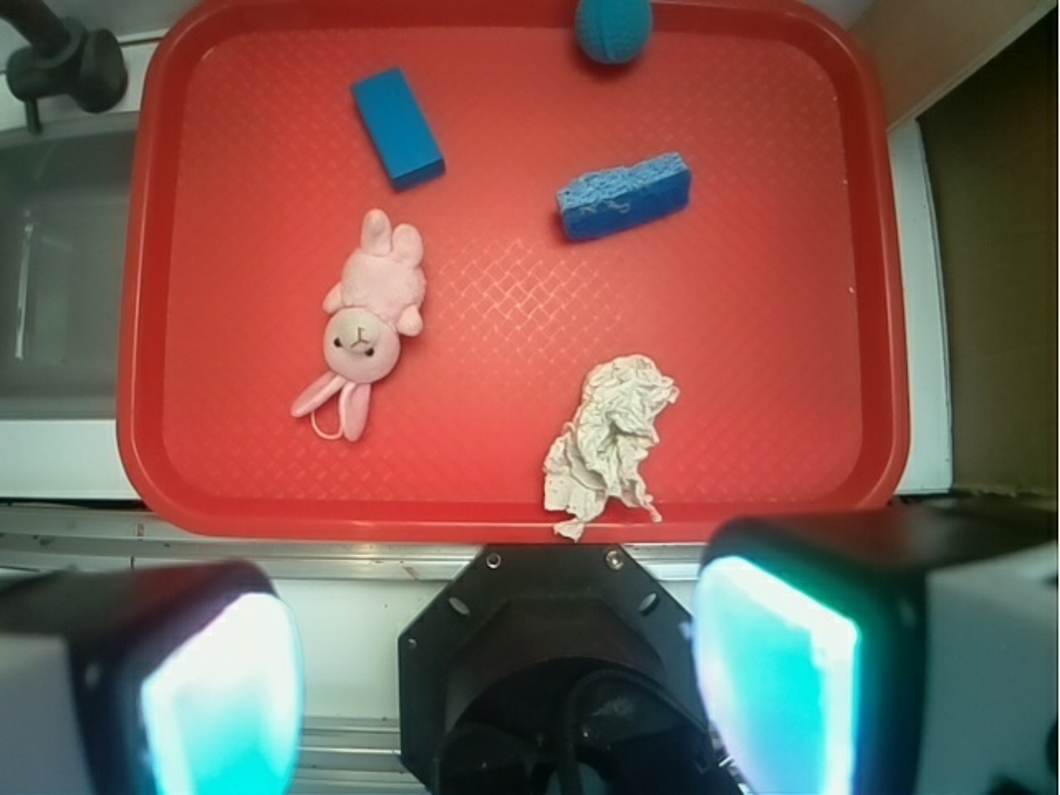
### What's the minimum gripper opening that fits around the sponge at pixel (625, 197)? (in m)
around 0.031 m

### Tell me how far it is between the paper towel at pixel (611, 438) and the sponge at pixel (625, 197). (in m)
around 0.121 m

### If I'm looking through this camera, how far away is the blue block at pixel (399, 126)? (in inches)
around 11.1 in

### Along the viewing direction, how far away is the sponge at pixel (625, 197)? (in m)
around 0.274 m

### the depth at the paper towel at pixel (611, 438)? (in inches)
around 10.4 in

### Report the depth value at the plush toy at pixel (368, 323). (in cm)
around 25.8 cm

